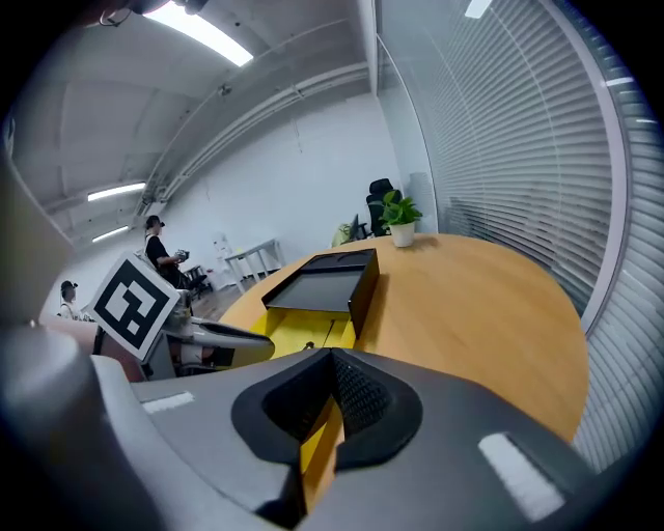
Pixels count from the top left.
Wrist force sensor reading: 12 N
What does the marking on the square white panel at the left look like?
It is a black-and-white blocky pattern, like a fiducial marker, with a dark square border.
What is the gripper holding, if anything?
Nothing that can be clearly seen.
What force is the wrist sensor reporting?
12 N
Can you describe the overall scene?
A gripper is held over a rounded wooden table in a white-walled room with long ceiling lights. On the table are a black and yellow box-like object and a potted green plant, with window blinds to the right. Two people wearing dark caps are in the background on the left.
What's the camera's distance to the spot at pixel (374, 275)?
Roughly 0.4 meters from the viewpoint.
